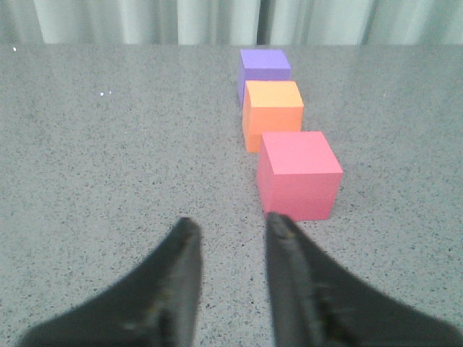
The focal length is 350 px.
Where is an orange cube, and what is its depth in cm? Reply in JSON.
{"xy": [273, 105], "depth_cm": 38.0}
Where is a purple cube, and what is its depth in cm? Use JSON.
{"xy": [259, 64], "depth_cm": 46.3}
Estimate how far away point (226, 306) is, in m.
0.266
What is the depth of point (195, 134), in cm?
43.7
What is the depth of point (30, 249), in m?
0.296
